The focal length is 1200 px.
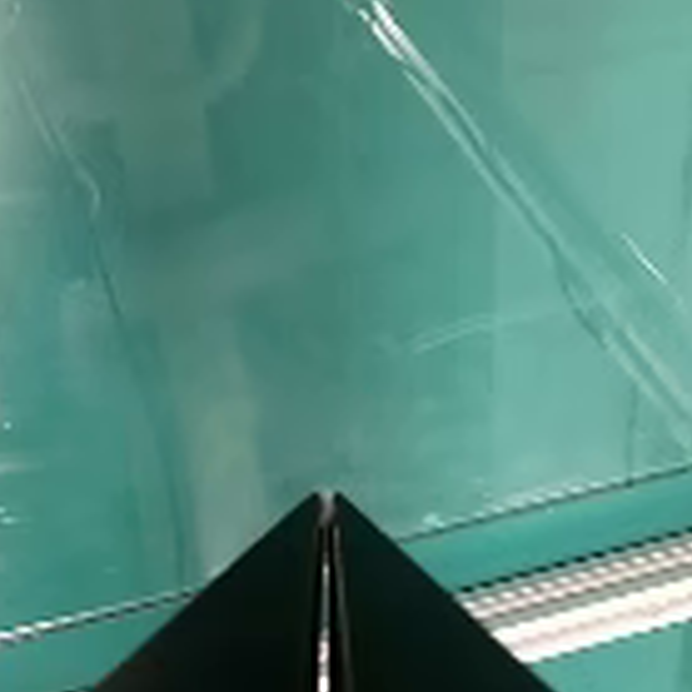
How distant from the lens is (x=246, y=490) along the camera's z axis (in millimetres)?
342

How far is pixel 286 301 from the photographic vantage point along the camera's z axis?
0.307 metres

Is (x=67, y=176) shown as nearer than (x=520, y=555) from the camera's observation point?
Yes

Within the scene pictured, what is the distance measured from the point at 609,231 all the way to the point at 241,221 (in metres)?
0.100

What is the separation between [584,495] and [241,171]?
0.163 metres

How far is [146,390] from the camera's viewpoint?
0.314 meters

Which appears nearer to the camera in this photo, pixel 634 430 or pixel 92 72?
pixel 92 72

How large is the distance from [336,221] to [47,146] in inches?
2.85

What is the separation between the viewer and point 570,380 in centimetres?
34.7

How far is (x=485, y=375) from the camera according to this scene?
338 mm

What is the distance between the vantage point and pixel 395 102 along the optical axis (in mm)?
281

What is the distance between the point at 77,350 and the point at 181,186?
0.053 meters

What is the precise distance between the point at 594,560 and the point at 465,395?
9.1 cm

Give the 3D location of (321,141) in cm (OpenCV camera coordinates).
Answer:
(-0.6, -4.8, 28.2)

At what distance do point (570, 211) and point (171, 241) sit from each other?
0.339 ft

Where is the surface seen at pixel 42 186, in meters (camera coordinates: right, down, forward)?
(-0.069, -0.036, 0.272)

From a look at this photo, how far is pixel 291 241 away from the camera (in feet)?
0.974

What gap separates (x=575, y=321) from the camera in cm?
33.4

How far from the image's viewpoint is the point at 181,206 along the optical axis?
0.284m

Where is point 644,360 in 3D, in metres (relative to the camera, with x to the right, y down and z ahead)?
(0.087, 0.004, 0.349)
